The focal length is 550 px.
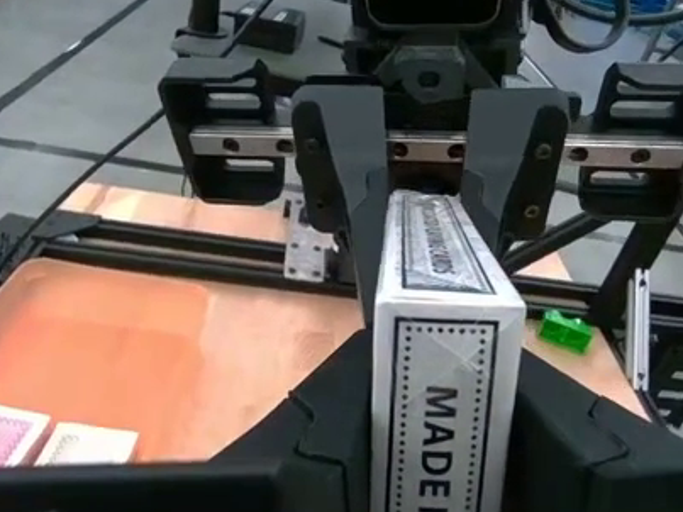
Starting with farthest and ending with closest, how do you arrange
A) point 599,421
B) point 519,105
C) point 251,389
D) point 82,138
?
point 82,138 > point 251,389 > point 519,105 > point 599,421

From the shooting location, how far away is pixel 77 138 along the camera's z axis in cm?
257.7

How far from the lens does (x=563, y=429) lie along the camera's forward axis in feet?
0.212

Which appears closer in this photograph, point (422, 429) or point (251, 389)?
point (422, 429)

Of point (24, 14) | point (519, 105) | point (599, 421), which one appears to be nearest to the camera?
point (599, 421)

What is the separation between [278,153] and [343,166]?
45 millimetres

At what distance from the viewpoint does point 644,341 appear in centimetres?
67.1

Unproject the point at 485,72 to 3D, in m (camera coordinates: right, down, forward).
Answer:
(0.049, -0.062, 0.181)

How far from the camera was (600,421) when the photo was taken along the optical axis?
0.065 metres

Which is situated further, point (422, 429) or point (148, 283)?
point (148, 283)

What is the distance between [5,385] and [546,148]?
1.742 ft

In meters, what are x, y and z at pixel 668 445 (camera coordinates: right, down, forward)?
(0.036, 0.021, 0.059)

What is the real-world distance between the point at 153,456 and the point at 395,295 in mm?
480

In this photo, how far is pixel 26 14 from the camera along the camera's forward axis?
3742 millimetres

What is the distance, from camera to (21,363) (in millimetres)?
538

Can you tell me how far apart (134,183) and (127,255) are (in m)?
1.859

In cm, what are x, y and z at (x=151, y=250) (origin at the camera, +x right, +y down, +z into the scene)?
(-23.4, -0.8, 69.5)

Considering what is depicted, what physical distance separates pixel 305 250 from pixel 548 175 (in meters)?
0.565

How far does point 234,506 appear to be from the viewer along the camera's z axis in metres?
0.036

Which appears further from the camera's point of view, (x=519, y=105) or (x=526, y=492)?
(x=519, y=105)

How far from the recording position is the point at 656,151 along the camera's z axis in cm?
17.5

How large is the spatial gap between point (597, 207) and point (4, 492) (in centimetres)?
20.4

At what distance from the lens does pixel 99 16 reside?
3993mm
